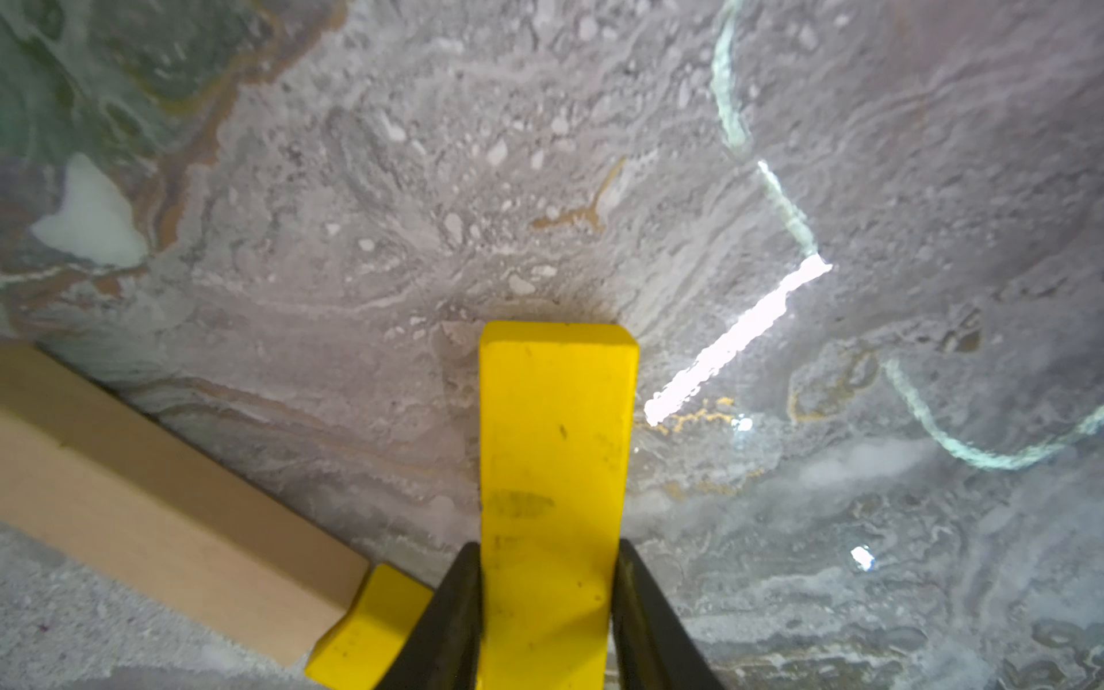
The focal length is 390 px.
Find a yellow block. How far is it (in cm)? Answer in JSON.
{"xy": [558, 372], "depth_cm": 7.1}
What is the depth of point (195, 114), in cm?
7.0
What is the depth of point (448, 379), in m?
0.088
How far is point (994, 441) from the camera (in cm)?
9.5
